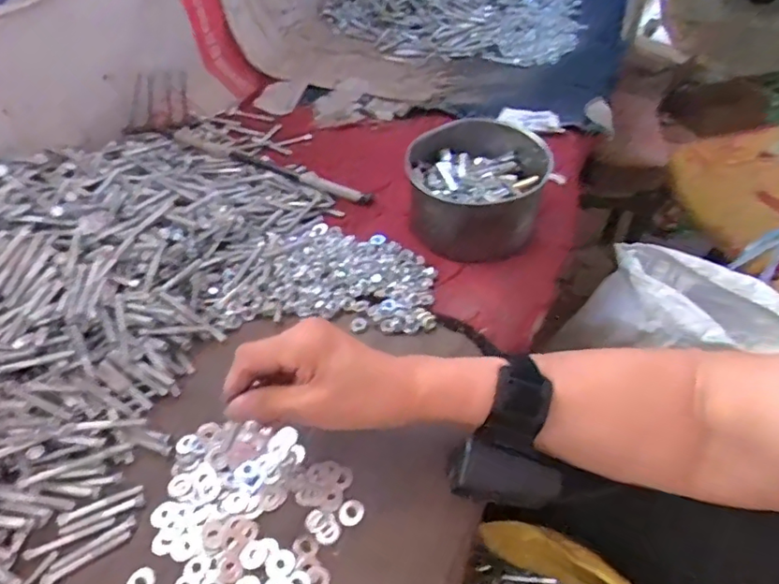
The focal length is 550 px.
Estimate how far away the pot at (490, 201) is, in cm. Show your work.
Opposite edges: (404, 168), (554, 168)
True size ≈ 15.5 cm
Size in the image = 554 − 404 = 150 px
Depth = focal length × true size ÷ size in the image = 550 × 15.5 ÷ 150 = 56.8 cm
